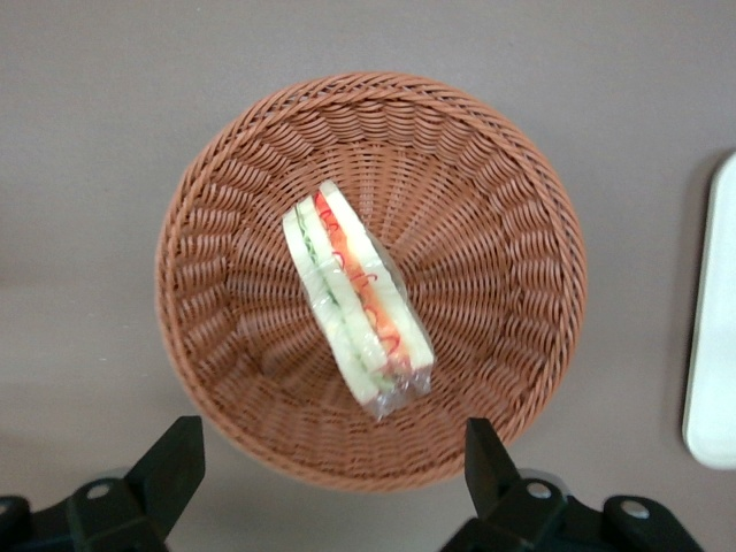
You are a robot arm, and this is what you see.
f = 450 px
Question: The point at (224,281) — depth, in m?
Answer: Roughly 0.342 meters

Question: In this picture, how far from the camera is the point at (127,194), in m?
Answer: Roughly 0.342 meters

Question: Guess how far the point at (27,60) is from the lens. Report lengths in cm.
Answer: Roughly 32.3 centimeters

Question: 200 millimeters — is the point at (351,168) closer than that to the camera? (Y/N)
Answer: N

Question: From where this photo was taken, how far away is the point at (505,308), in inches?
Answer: Roughly 13.6 inches

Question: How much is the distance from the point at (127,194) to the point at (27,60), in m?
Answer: Roughly 0.113 meters

